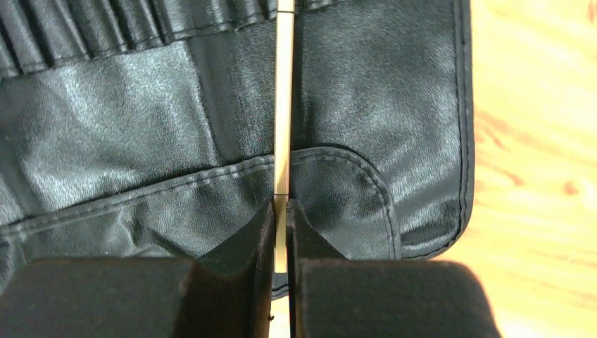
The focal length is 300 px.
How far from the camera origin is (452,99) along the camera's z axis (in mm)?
136

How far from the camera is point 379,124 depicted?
13.9 cm

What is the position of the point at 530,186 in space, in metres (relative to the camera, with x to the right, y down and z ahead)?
(0.119, 0.010, 0.152)

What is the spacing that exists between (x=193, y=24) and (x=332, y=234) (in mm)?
117

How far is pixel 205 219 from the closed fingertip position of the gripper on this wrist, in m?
0.041

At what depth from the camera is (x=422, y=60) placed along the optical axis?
12.8 centimetres

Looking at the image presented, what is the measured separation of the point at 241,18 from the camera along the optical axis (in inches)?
4.84

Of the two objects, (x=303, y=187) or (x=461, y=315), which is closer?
(x=461, y=315)

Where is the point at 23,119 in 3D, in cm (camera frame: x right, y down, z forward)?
(-12.0, -2.1, 13.2)

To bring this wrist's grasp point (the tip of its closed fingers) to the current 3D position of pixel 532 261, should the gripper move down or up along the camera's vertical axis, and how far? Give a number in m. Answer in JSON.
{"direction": "down", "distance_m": 0.033}

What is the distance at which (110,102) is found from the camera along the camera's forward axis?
0.132 meters

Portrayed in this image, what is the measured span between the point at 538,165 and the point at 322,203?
10.8cm

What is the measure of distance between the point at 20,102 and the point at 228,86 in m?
0.090

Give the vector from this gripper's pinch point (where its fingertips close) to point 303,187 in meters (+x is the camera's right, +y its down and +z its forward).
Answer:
(0.010, -0.010, -0.001)

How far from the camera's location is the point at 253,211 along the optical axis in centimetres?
15.2

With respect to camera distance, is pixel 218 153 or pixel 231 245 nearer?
pixel 231 245

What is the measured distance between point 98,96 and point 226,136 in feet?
0.187

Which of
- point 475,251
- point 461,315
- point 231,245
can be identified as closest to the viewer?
point 461,315

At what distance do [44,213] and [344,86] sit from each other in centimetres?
16.0

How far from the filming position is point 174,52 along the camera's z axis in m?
0.127

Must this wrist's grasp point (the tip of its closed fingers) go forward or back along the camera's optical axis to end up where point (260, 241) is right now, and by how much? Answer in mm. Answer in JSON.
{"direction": "back", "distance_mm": 58}

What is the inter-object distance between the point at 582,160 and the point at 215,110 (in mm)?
179

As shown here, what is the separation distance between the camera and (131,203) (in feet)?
0.491

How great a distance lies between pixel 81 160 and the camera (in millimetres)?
142

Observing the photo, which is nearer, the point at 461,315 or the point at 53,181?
the point at 461,315

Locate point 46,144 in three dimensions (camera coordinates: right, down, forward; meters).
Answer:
(-0.115, -0.010, 0.138)

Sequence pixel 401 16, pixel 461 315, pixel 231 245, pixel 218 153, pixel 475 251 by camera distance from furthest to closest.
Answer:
pixel 475 251, pixel 218 153, pixel 401 16, pixel 231 245, pixel 461 315
